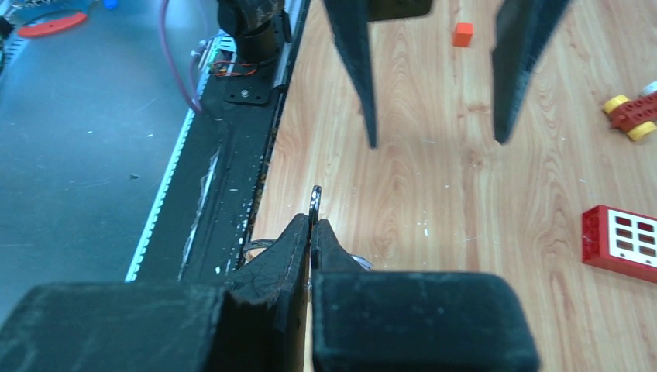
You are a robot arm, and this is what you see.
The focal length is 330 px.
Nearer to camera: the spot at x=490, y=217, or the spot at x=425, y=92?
spot at x=490, y=217

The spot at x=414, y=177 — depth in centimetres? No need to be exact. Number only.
44

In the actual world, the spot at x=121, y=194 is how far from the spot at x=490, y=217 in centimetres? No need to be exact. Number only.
48

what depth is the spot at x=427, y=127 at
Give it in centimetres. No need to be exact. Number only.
47

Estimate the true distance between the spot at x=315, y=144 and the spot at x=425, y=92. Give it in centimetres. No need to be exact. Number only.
19

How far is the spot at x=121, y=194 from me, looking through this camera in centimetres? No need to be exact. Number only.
44

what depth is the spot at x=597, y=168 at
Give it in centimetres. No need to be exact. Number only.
43

